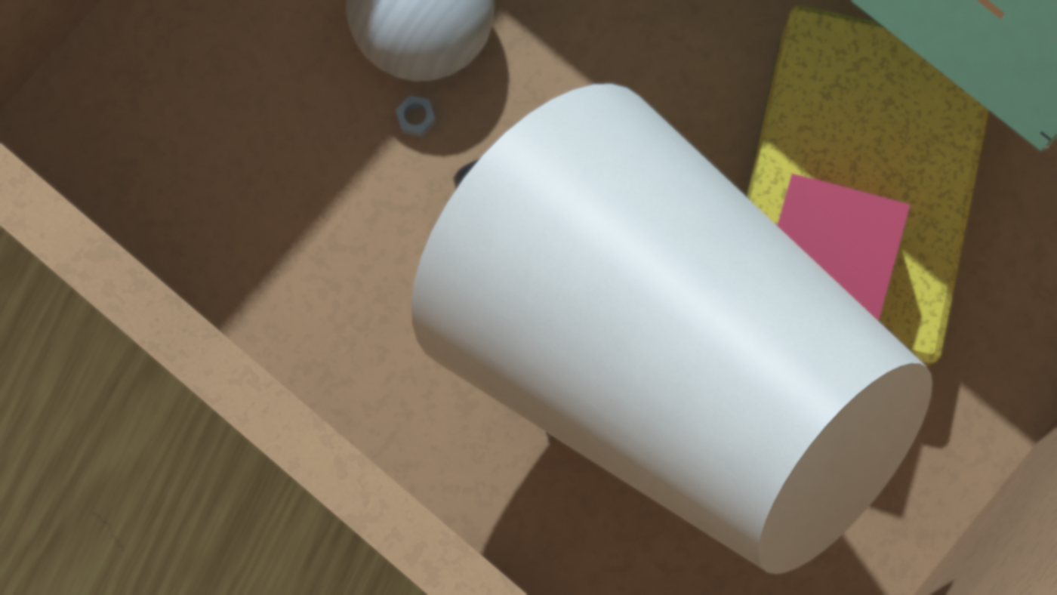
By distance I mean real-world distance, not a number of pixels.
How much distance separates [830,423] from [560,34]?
0.18 metres

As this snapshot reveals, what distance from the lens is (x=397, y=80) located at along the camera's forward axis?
1.821ft

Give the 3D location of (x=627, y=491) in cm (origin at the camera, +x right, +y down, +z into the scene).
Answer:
(2.6, 5.2, 53.5)

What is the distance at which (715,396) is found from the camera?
1.373 feet

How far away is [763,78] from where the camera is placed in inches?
21.81

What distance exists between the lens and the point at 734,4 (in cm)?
55.7

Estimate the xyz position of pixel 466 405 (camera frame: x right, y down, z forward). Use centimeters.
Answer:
(-1.7, 2.9, 54.0)

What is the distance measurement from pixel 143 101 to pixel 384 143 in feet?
0.23

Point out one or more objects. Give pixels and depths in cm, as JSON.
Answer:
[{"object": "cup", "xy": [667, 329], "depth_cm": 42.5}]

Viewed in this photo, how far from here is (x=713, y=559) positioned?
53.2cm

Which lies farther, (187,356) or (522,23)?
(522,23)

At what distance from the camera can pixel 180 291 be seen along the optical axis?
0.55m

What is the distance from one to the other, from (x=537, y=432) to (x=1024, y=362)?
0.13 meters

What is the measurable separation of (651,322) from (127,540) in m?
0.18

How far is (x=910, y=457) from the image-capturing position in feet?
1.76

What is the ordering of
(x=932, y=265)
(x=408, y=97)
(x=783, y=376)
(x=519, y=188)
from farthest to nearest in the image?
1. (x=408, y=97)
2. (x=932, y=265)
3. (x=519, y=188)
4. (x=783, y=376)

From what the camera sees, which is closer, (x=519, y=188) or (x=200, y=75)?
(x=519, y=188)

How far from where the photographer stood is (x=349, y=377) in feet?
1.78
